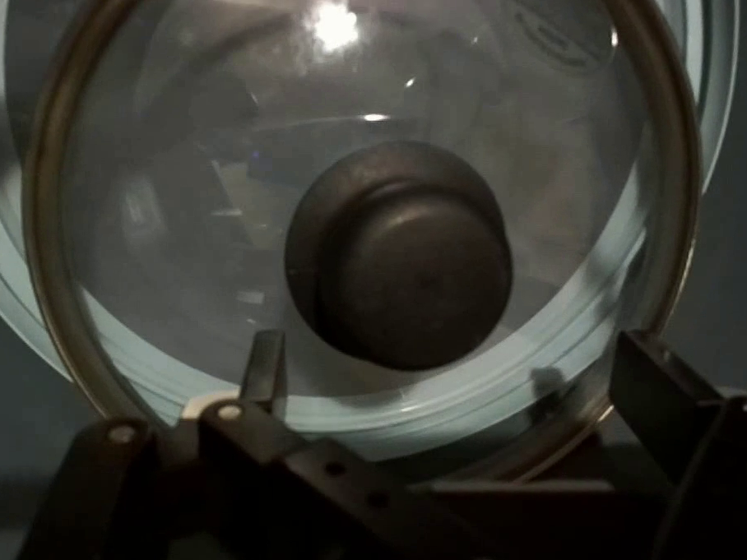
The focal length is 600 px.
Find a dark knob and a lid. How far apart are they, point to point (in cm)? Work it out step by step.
Dark knob: pixel (398, 247), depth ~ 13.5 cm
Lid: pixel (434, 120), depth ~ 16.9 cm
Offset across the image ~ 4.1 cm
Depth offset = 16.9 - 13.5 = 3.4 cm
Distance = sqrt(offset across the image**2 + depth offset**2) = sqrt(4.1**2 + 3.4**2) = 5.3 cm
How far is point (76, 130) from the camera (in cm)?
15.7
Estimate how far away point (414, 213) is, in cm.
13.3
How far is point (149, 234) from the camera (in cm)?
16.8
